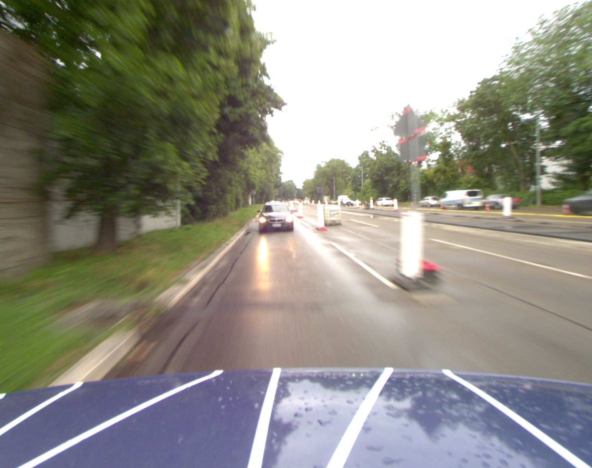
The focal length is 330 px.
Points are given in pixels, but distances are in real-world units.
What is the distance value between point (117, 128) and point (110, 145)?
1018mm

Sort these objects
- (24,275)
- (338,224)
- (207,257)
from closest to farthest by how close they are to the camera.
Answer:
1. (24,275)
2. (207,257)
3. (338,224)

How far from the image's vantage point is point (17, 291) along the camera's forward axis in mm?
5097

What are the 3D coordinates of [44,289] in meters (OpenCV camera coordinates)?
(-4.18, 0.91, 5.34)

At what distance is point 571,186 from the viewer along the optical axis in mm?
30002

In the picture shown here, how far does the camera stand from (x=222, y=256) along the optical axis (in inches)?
376

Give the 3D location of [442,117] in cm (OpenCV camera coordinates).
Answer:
(2009, -1633, 4582)

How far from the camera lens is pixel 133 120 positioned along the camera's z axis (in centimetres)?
699

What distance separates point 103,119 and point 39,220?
8.23ft

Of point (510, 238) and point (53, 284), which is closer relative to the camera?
point (53, 284)

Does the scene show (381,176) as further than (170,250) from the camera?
Yes

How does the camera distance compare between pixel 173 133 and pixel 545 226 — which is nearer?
pixel 173 133

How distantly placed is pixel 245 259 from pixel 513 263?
6.73 metres

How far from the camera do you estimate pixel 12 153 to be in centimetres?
508

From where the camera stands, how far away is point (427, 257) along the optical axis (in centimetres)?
938

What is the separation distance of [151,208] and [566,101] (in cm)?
3361

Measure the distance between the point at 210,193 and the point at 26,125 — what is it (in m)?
12.9

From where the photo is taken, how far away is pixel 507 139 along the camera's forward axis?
35.3 meters

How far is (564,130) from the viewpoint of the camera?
2562 cm

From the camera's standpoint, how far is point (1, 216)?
4.95 metres

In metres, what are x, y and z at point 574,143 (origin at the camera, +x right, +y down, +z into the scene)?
(21.99, -7.31, 27.04)

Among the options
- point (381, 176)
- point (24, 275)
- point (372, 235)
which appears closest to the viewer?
point (24, 275)

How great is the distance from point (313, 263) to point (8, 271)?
20.8ft
